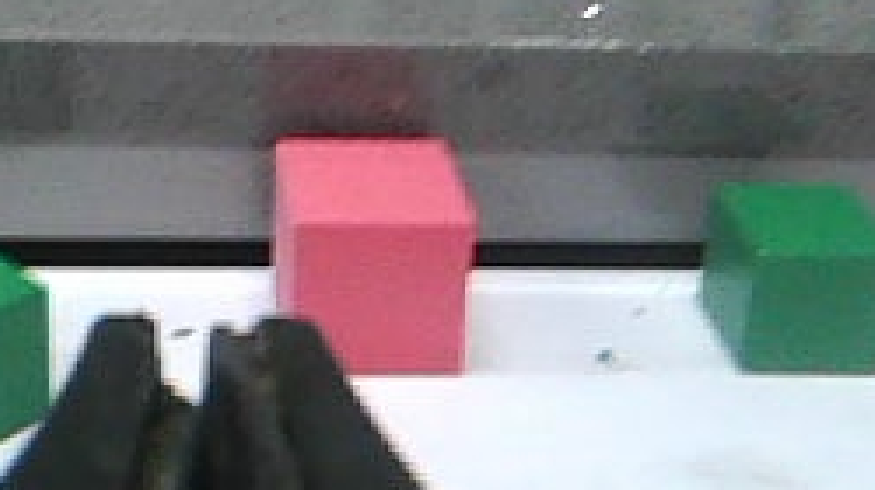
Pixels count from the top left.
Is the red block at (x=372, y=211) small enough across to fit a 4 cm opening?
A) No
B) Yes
A
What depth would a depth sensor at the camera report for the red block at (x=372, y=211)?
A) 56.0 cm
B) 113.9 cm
A
